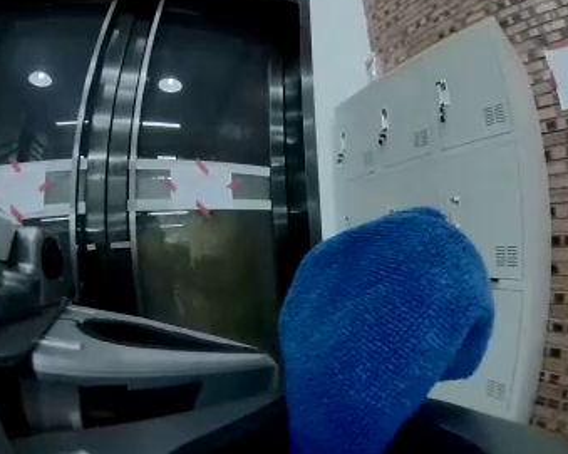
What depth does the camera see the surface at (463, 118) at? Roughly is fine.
about 0.7 m
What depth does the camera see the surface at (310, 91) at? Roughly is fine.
about 1.4 m
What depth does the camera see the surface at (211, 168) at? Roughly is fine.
about 1.4 m
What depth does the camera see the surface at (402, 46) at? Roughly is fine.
about 1.5 m
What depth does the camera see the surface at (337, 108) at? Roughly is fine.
about 1.4 m
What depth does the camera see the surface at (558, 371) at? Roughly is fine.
about 0.6 m
